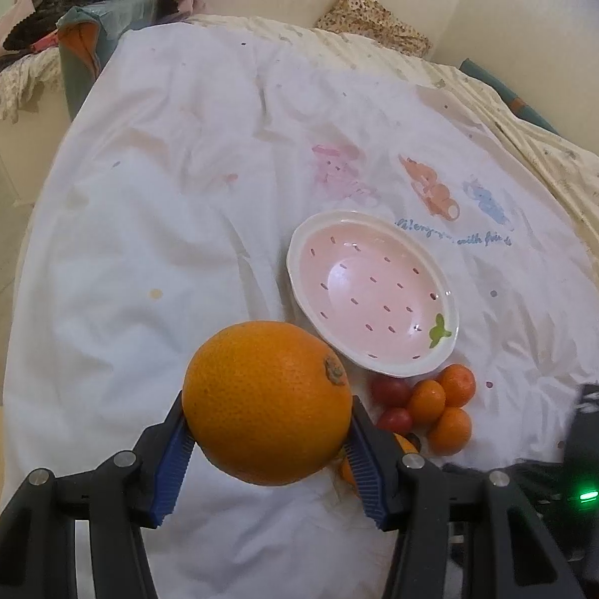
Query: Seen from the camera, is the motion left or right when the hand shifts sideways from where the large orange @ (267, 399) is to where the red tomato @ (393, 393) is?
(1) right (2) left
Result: (1)
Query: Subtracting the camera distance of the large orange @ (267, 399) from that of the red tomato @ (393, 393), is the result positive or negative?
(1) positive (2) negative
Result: (1)
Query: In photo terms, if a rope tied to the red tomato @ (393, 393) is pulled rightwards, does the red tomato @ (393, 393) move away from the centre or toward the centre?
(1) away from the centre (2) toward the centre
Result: (1)
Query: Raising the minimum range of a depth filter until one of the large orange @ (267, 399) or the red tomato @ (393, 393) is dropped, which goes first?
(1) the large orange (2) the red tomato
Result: (1)
